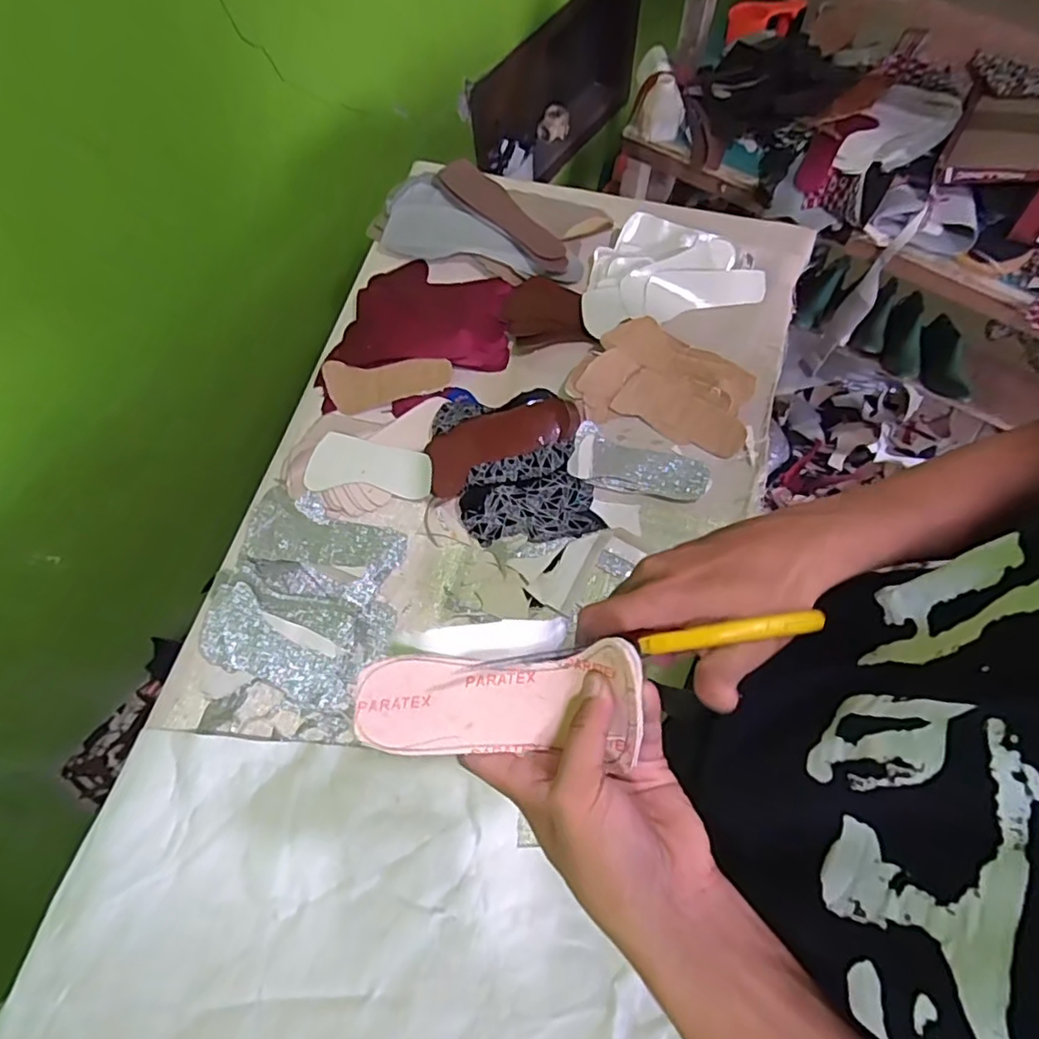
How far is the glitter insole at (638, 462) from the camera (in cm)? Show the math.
Endpoints: (573, 447), (705, 493)
True span ~ 17.5 cm
Apparent span = sqrt((705 - 573)**2 + (493 - 447)**2) = 140 px
Focal length ~ 610 px
Depth = focal length * true span / apparent span = 610 * 17.5 / 140 = 76.2 cm
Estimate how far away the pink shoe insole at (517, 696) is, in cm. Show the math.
Endpoints: (355, 689), (644, 711)
True span ~ 15.0 cm
Apparent span = sqrt((644 - 355)**2 + (711 - 689)**2) = 290 px
Depth = focal length * true span / apparent span = 610 * 15.0 / 290 = 31.6 cm
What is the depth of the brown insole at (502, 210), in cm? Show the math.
Endpoints: (443, 166), (567, 265)
True span ~ 23.2 cm
Apparent span = sqrt((567 - 443)**2 + (265 - 166)**2) = 159 px
Depth = focal length * true span / apparent span = 610 * 23.2 / 159 = 89.0 cm
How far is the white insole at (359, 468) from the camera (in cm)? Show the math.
Endpoints: (308, 461), (432, 472)
True span ~ 15.4 cm
Apparent span = sqrt((432 - 308)**2 + (472 - 461)**2) = 124 px
Depth = focal length * true span / apparent span = 610 * 15.4 / 124 = 75.8 cm
